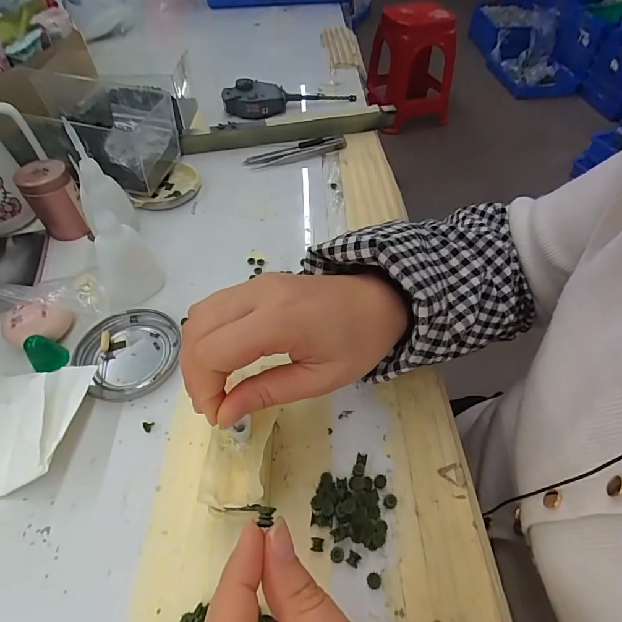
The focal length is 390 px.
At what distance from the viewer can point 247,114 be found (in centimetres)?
54.1

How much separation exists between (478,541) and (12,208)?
0.482 m

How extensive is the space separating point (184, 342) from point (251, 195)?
276 mm

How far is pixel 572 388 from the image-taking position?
0.223m

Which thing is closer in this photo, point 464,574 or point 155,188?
point 464,574

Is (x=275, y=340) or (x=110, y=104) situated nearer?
(x=275, y=340)

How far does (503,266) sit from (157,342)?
10.79 inches

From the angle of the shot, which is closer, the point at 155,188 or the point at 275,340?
the point at 275,340

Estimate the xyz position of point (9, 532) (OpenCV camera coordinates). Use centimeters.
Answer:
(-17.9, 13.2, 23.1)

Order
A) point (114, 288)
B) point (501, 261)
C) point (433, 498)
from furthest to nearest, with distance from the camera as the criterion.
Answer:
point (114, 288)
point (501, 261)
point (433, 498)

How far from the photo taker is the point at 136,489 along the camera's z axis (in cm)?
24.7

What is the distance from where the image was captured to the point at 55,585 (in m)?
0.215

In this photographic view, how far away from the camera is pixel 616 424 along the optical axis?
0.194m

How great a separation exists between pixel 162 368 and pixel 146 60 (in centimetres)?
86.9

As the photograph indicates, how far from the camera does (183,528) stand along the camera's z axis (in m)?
0.230

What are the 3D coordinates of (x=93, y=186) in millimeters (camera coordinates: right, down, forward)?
(-193, -110, 346)

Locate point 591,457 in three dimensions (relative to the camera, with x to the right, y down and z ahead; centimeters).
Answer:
(14.2, 7.4, 19.7)

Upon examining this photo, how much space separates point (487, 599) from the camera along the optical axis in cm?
21.0

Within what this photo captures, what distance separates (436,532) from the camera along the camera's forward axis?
0.752ft

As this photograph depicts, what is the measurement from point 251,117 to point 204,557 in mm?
523

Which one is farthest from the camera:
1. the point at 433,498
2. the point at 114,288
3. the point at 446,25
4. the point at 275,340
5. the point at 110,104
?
the point at 446,25

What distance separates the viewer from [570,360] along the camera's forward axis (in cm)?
23.1

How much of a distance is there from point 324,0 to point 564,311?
968 millimetres
